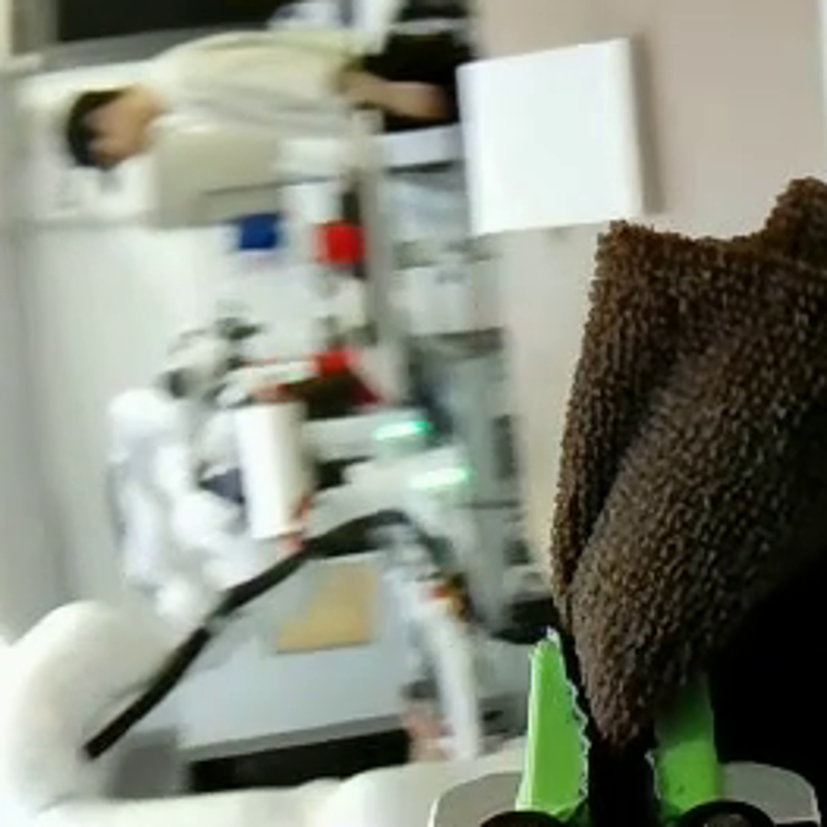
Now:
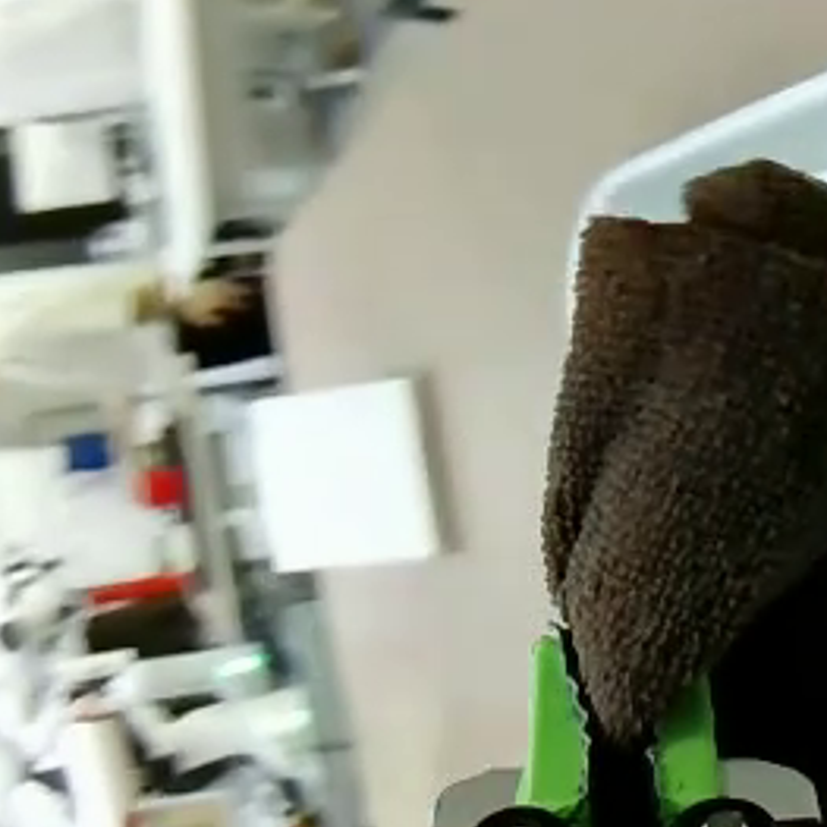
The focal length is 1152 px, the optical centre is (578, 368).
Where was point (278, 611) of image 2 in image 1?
[444, 370]
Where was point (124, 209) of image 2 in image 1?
out of view
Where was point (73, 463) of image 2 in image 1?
[243, 243]
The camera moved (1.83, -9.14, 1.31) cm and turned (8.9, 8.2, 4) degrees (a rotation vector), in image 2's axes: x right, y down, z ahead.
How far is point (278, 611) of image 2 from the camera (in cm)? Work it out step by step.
Same point in image 1: (444, 370)
Lens distortion: too large to triangulate
Depth ≈ 247.2 cm
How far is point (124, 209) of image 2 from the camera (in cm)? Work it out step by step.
Same point in image 1: out of view, so can't triangulate
Depth ≈ 518.4 cm
